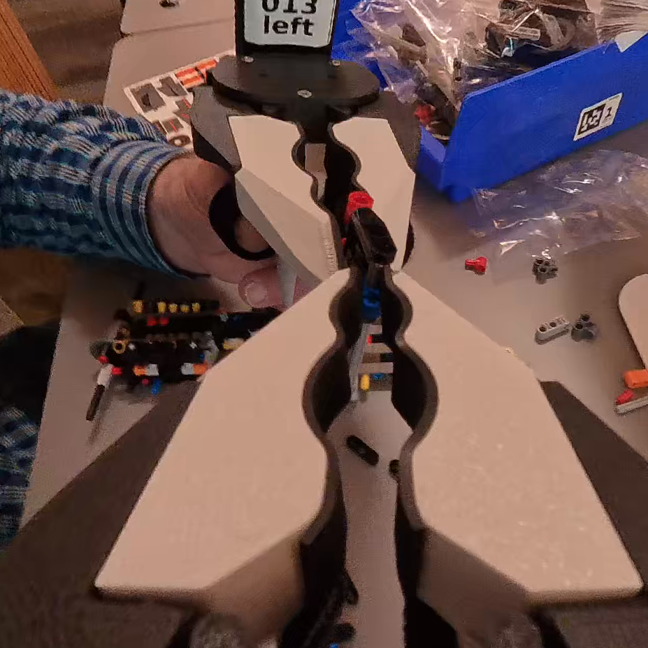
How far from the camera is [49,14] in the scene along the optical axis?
265.8 centimetres

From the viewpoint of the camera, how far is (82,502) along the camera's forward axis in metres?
0.076

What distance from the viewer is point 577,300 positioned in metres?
0.373

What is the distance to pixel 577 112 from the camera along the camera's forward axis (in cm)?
42.2

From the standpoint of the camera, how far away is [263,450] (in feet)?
0.269

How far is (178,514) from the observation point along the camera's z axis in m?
0.074

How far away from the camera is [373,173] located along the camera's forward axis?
0.198 meters

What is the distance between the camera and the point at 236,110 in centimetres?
22.7
